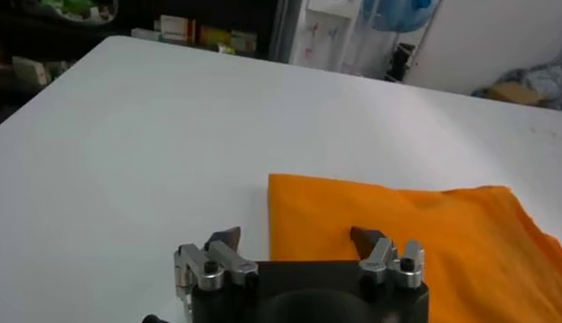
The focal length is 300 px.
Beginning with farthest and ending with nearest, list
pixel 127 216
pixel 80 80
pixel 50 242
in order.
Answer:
pixel 80 80 → pixel 127 216 → pixel 50 242

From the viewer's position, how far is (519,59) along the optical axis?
6.888ft

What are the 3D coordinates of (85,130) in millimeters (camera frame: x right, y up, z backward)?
(-207, 32, -315)

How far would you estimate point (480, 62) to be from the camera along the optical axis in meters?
2.079

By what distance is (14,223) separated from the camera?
21.4 cm

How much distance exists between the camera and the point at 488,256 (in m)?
0.256

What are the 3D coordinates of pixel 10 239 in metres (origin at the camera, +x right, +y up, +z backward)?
(-0.187, -0.054, -0.205)

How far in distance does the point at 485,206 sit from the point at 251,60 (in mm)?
465

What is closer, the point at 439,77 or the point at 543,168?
the point at 543,168

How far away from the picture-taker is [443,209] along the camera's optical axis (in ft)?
0.963

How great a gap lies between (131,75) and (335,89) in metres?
0.346

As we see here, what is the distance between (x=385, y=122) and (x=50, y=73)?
181.6 cm

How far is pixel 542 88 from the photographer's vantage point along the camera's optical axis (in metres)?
2.038

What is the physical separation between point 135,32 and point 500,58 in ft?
7.695

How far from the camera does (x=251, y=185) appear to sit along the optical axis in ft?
0.983

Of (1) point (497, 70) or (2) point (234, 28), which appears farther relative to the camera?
(1) point (497, 70)

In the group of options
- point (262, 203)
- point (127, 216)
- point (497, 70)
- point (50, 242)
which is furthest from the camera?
point (497, 70)

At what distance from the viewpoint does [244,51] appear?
167.9 centimetres

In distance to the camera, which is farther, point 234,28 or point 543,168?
point 234,28

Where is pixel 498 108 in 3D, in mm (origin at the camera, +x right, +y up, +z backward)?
(517, 127, -700)

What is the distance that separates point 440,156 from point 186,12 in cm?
160.3

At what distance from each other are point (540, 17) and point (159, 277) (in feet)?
8.791

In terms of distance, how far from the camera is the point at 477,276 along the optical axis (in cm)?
24.1
